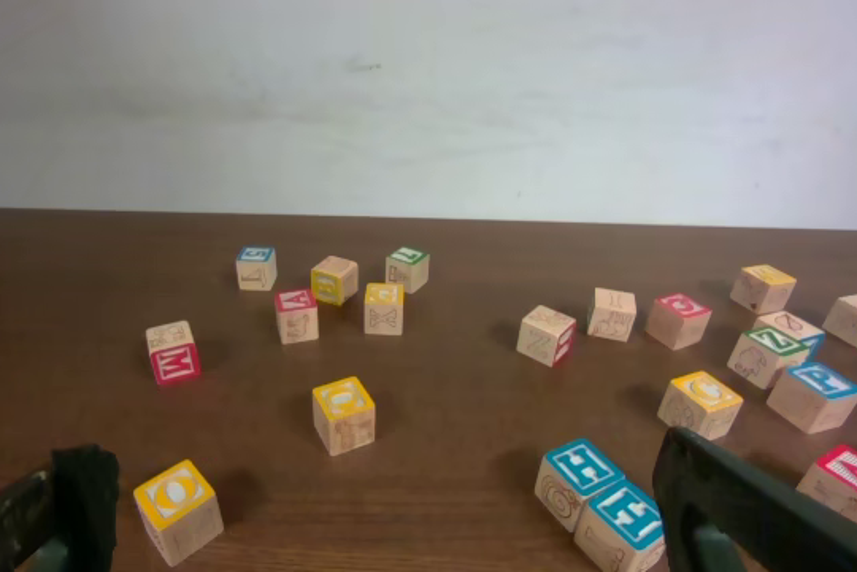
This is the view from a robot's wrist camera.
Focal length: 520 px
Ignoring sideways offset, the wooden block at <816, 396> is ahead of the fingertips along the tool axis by 0.188 meters.
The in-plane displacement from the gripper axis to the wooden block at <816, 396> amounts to 0.281 meters right and 0.131 meters down.
